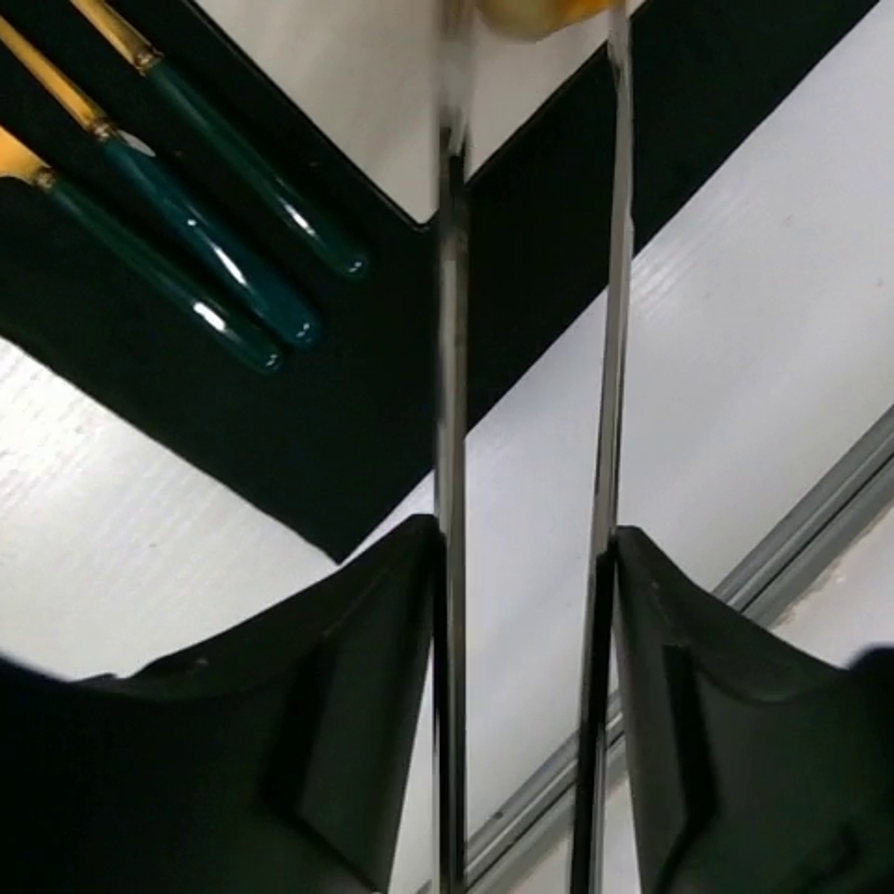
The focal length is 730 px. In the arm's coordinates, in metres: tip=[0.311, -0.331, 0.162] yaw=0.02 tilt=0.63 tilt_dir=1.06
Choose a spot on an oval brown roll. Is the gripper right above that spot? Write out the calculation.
Oval brown roll: pixel (516, 27)
Where the gripper would land: (409, 379)
Offset right in the picture ≈ 0.036 m
Offset up in the picture ≈ 0.114 m
Picture right, in the arm's axes = (cos(yaw), sin(yaw)) = (cos(0.02), sin(0.02)) = (1.000, 0.020)
Picture up, in the arm's axes = (-sin(yaw), cos(yaw)) = (-0.020, 1.000)
Move = offset right · picture right + offset up · picture up = 0.036 · (1.000, 0.020) + 0.114 · (-0.020, 1.000) = (0.034, 0.115) m
Goal = tip + move = (0.311, -0.331) + (0.034, 0.115) = (0.345, -0.216) m
Distance to move = √(0.034² + 0.115²) = 0.120 m
Lined up (within 0.02 m)? 0.120 ≥ 0.02, so no
